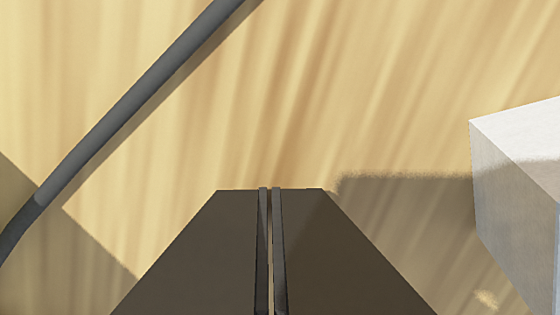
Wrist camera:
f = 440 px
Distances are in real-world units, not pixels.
Query: Any idea how far point (26,251) is from point (404,115)? Tell me briefly.
Result: About 8.6 centimetres.
Query: Estimate depth: point (284,136). Tell me briefly.
Result: I'd estimate 8.7 centimetres.
Query: what is distance of point (303,184) to the camera
Tell me briefly.
Result: 9.2 centimetres, roughly.
Query: Quick one: depth of point (376,45)? Tell me briefly.
Result: It's 7.9 centimetres away.
Query: How much distance separates the camera from point (342,18)? Tell me briefly.
Result: It's about 7.6 centimetres away.
Query: Point (26,251) is less than 7 centimetres from camera, true?
Result: Nope
Query: Say the depth of point (457,66). Tell me briefly.
Result: That's 8.2 centimetres.
